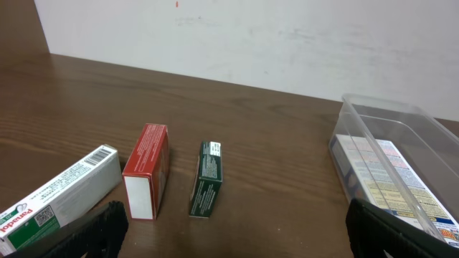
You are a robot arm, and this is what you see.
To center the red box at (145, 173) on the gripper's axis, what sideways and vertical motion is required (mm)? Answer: Left: 81 mm, down: 63 mm
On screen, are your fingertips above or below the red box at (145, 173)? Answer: Below
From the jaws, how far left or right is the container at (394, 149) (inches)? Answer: Right: 10.7 in
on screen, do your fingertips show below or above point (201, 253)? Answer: Above
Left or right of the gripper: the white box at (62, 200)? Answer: Left
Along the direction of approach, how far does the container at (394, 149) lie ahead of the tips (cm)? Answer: 26.1 cm
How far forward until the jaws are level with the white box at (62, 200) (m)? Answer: 0.096 m
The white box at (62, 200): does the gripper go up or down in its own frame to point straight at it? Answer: Down
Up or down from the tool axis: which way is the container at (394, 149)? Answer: Down
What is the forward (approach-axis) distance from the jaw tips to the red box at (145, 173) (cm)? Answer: 11.0 cm
